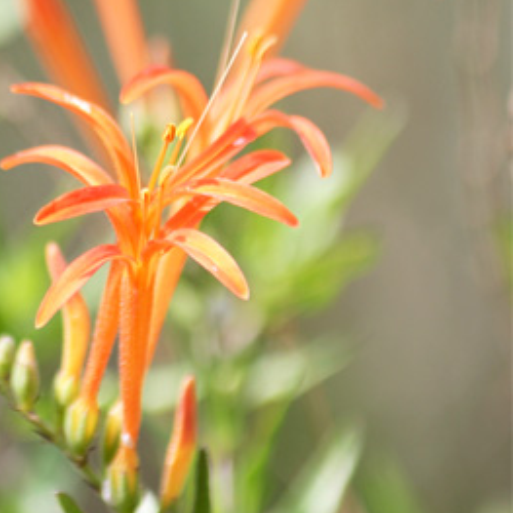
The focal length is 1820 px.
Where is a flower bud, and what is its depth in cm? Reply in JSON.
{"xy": [180, 445], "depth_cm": 20.7}
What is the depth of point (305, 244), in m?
0.29
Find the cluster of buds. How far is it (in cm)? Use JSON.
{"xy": [78, 404], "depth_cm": 20.6}
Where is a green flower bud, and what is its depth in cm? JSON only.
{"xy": [26, 377], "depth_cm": 20.5}
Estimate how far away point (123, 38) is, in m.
0.29
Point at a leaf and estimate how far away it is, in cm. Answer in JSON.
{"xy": [307, 512], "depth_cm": 23.6}
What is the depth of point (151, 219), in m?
0.20
